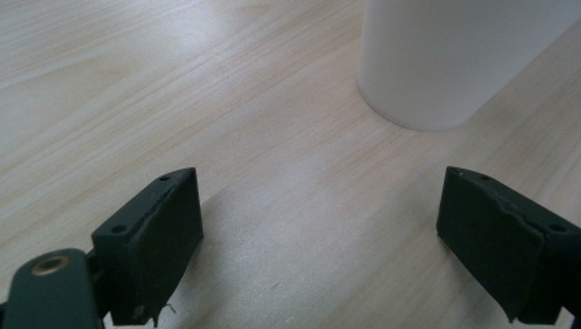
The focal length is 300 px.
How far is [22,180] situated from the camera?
0.130 metres

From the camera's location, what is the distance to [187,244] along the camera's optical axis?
87 mm

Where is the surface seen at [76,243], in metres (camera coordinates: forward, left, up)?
(0.118, 0.086, -0.031)

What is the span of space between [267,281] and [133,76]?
0.128 metres

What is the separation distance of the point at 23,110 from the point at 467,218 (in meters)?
0.200

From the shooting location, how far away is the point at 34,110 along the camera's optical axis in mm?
148

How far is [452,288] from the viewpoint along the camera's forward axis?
4.42 inches

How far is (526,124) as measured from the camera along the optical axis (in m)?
0.148

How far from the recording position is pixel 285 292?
0.364 ft

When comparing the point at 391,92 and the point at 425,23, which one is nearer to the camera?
the point at 425,23

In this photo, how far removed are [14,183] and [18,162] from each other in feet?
0.035

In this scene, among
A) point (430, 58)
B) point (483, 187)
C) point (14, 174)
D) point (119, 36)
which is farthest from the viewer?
point (119, 36)

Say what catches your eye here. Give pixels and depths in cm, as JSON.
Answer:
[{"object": "cup", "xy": [439, 55], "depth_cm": 10.4}]

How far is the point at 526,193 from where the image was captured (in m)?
0.131

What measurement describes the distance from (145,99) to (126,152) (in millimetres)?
32

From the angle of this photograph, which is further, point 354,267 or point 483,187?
point 354,267

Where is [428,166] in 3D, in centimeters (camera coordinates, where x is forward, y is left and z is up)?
(13.7, -6.3, -0.1)

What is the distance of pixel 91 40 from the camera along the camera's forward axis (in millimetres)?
172
